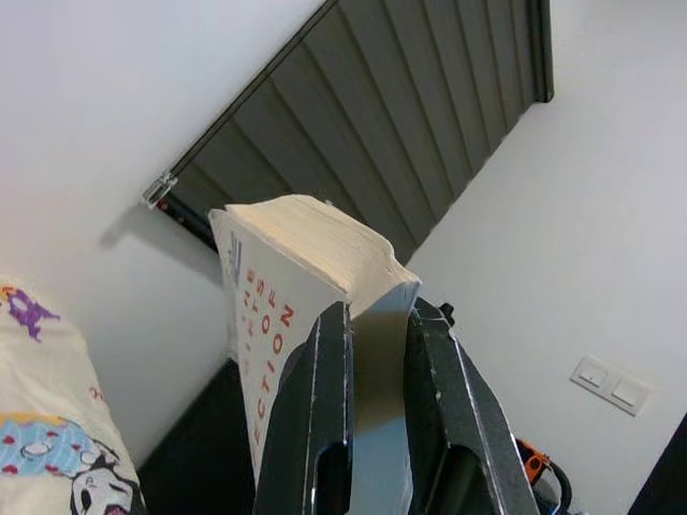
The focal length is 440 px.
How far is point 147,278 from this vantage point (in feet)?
3.207

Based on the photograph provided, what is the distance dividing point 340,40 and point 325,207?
95.5 centimetres

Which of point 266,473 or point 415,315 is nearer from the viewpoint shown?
point 266,473

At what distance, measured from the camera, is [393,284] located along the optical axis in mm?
96

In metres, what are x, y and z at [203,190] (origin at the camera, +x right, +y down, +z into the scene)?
(-0.304, -0.138, 0.948)

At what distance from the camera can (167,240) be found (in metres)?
0.968

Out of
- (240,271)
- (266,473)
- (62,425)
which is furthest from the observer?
(62,425)

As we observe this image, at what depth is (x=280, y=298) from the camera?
0.497 ft

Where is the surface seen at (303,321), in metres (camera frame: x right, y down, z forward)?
(-0.013, 0.021, 0.137)

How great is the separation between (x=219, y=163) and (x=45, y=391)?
20.86 inches

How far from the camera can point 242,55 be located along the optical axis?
2.918ft

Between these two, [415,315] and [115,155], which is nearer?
[415,315]

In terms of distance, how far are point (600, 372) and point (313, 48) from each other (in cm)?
116.4

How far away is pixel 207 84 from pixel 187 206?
0.253 metres

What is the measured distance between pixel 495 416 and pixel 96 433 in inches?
28.44

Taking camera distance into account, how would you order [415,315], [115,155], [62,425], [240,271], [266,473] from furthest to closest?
[115,155], [62,425], [240,271], [415,315], [266,473]

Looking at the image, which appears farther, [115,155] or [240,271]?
[115,155]

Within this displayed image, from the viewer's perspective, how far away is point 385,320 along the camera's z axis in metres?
0.094

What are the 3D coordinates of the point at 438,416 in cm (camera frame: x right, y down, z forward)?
(1.5, 2.6, 6.9)

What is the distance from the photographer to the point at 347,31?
101.5cm

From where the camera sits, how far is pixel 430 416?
0.239 feet

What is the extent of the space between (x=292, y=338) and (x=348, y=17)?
1.031 metres

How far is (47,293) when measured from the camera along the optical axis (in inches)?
33.93
